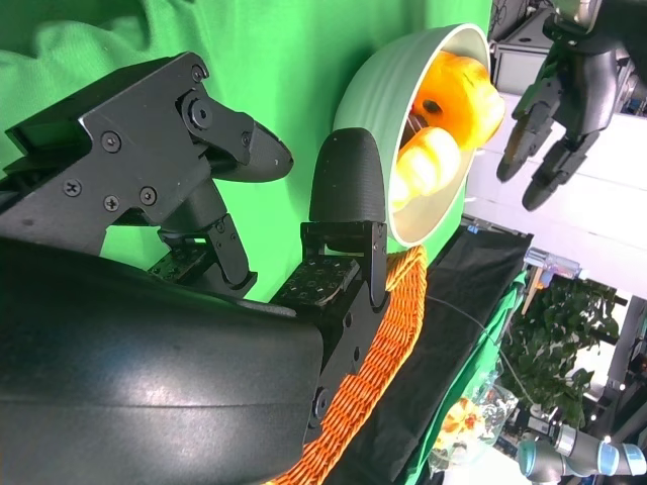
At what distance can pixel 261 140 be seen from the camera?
0.465 ft

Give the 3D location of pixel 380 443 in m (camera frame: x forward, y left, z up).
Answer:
(0.898, -0.118, -0.464)

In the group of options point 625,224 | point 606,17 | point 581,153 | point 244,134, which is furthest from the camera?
point 625,224

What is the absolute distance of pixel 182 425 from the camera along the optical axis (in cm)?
7.3

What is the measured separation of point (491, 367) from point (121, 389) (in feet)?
3.887

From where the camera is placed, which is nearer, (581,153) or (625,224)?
(581,153)

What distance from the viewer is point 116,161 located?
0.294 ft

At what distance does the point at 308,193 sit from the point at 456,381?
80.4 cm

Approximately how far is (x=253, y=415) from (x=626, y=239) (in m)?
2.926

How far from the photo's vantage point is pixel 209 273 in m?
0.153

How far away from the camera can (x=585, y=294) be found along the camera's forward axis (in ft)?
13.759

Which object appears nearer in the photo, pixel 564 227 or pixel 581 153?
pixel 581 153

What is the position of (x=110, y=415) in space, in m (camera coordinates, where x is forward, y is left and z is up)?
(0.064, 0.036, -0.029)

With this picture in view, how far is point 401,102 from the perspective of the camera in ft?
0.969

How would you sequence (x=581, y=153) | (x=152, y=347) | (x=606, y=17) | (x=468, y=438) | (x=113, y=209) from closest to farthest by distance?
(x=152, y=347) → (x=113, y=209) → (x=606, y=17) → (x=581, y=153) → (x=468, y=438)

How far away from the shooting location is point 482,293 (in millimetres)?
1111

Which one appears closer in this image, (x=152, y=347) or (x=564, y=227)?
(x=152, y=347)

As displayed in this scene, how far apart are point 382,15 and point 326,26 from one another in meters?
0.091

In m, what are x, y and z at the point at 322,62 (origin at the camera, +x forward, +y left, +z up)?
(0.331, 0.006, 0.152)

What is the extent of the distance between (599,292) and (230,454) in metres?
5.057

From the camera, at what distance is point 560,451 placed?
40.50 inches

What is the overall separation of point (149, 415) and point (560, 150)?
48.2 cm

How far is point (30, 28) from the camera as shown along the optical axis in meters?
0.178
